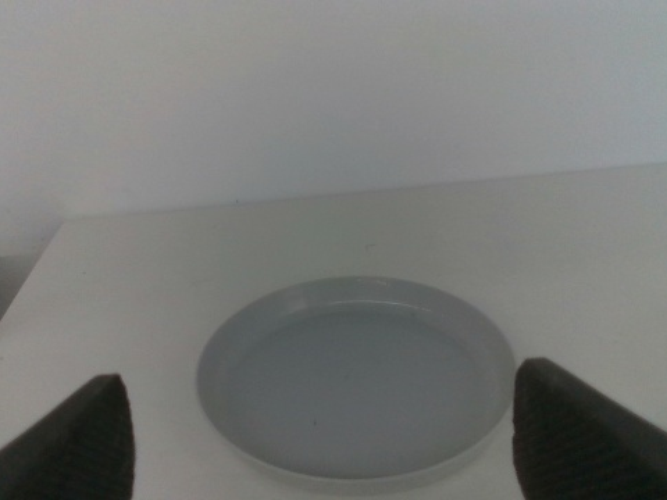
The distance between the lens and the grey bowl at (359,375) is 15.2 in.
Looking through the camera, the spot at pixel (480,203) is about 24.0 in away.
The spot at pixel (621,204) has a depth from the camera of 23.2 in.
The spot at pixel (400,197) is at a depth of 25.0 in.
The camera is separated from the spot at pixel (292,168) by 24.8 in.
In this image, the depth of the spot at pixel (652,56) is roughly 24.0 in.
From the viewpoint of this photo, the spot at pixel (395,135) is 24.6 in away.
